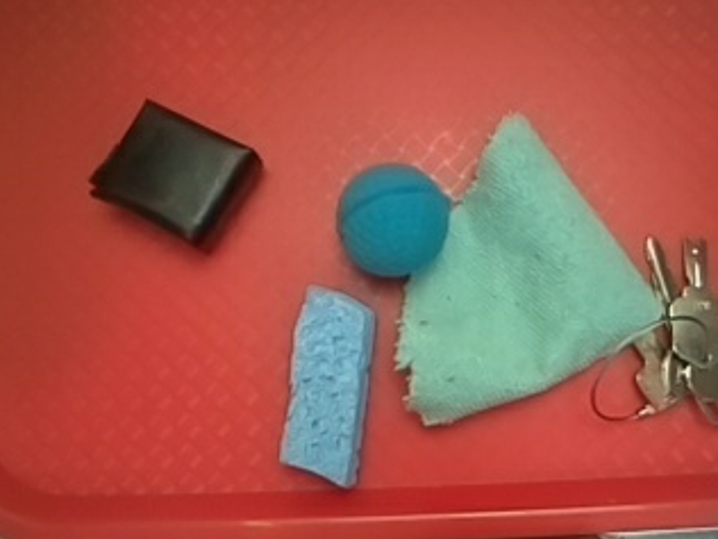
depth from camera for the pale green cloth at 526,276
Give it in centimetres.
Approximately 27.5 cm.
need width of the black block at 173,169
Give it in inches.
Maybe 1.9 in.
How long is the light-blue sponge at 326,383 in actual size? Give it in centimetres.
Probably 6.6 cm.
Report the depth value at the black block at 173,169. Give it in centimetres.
Maybe 27.2 cm.
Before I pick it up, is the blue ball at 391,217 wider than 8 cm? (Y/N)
N.
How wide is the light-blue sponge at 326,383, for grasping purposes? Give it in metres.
I'd estimate 0.027 m.
